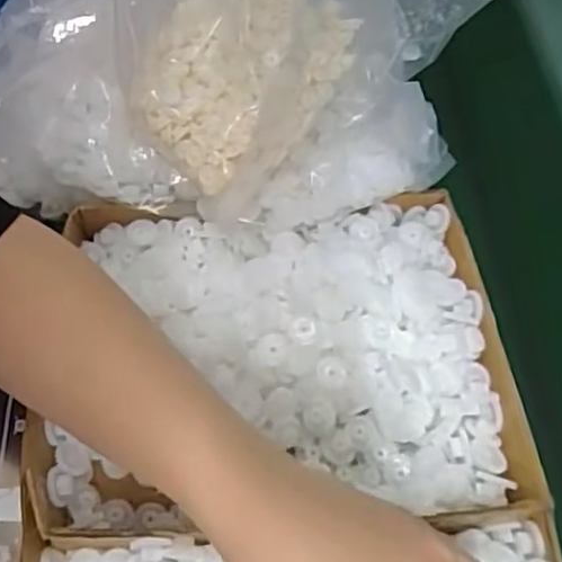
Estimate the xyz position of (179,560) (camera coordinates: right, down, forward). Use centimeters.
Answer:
(-5.4, 14.2, 37.5)

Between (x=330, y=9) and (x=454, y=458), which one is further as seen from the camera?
(x=330, y=9)

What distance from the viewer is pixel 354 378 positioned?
0.43 metres

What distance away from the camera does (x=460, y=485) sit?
0.41 meters

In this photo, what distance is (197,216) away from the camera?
17.88 inches

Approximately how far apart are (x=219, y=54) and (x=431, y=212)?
0.18 m

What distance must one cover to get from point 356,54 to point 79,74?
0.640ft

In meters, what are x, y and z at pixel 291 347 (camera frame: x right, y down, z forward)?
(0.005, 0.038, 0.427)

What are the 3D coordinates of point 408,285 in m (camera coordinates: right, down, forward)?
(0.078, 0.000, 0.445)

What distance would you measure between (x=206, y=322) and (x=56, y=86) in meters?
0.20

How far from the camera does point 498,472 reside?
16.30 inches

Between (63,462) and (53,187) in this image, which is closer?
(63,462)

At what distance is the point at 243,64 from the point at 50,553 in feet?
0.98

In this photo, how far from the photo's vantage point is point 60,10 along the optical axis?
1.502 feet

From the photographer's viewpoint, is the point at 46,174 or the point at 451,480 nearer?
the point at 451,480

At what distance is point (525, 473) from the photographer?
16.23 inches

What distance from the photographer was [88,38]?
1.470 ft

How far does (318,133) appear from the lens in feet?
1.54

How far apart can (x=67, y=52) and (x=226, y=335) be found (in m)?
0.23

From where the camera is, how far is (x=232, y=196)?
42.6 centimetres

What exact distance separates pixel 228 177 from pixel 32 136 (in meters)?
0.16
